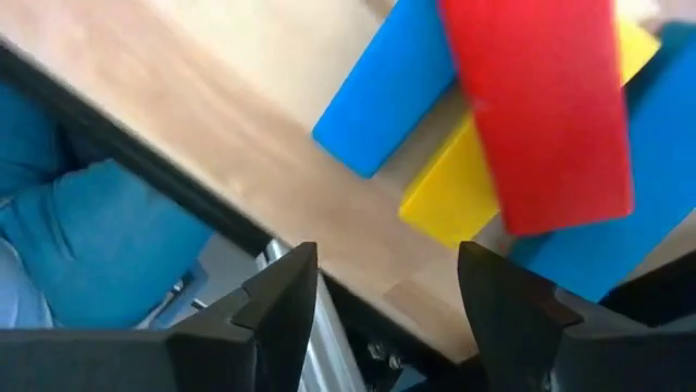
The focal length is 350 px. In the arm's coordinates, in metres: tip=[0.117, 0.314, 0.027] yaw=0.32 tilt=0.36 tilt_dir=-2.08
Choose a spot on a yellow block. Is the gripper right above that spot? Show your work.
Yellow block: pixel (448, 203)
Spot straight below the gripper: (401, 210)
Offset right in the picture ≈ 0.015 m
Offset up in the picture ≈ 0.014 m
Picture right, in the arm's axes = (cos(yaw), sin(yaw)) = (cos(0.32), sin(0.32)) = (0.949, 0.315)
Picture up, in the arm's axes = (-sin(yaw), cos(yaw)) = (-0.315, 0.949)
Move = offset right * picture right + offset up * picture up = 0.015 * (0.949, 0.315) + 0.014 * (-0.315, 0.949) = (0.010, 0.018) m
New position = tip + move = (0.117, 0.314) + (0.010, 0.018) = (0.127, 0.332) m
Length of the move = sqrt(0.010^2 + 0.018^2) = 0.021 m
Lined up (within 0.02 m)? 0.021 >= 0.02, so no
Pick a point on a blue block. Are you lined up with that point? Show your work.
Blue block: pixel (397, 82)
Spot straight below the gripper: (401, 210)
Offset right in the picture ≈ -0.004 m
Offset up in the picture ≈ 0.049 m
Picture right, in the arm's axes = (cos(yaw), sin(yaw)) = (cos(0.32), sin(0.32)) = (0.949, 0.315)
Picture up, in the arm's axes = (-sin(yaw), cos(yaw)) = (-0.315, 0.949)
Move = offset right * picture right + offset up * picture up = -0.004 * (0.949, 0.315) + 0.049 * (-0.315, 0.949) = (-0.019, 0.045) m
New position = tip + move = (0.117, 0.314) + (-0.019, 0.045) = (0.098, 0.359) m
Length of the move = sqrt((-0.019)^2 + 0.045^2) = 0.049 m
Lined up (within 0.02 m)? 0.049 >= 0.02, so no
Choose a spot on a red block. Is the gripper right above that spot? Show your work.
Red block: pixel (535, 47)
Spot straight below the gripper: (401, 210)
Offset right in the picture ≈ 0.027 m
Offset up in the picture ≈ 0.062 m
Picture right, in the arm's axes = (cos(yaw), sin(yaw)) = (cos(0.32), sin(0.32)) = (0.949, 0.315)
Picture up, in the arm's axes = (-sin(yaw), cos(yaw)) = (-0.315, 0.949)
Move = offset right * picture right + offset up * picture up = 0.027 * (0.949, 0.315) + 0.062 * (-0.315, 0.949) = (0.006, 0.067) m
New position = tip + move = (0.117, 0.314) + (0.006, 0.067) = (0.123, 0.381) m
Length of the move = sqrt(0.006^2 + 0.067^2) = 0.067 m
Lined up (within 0.02 m)? 0.067 >= 0.02, so no
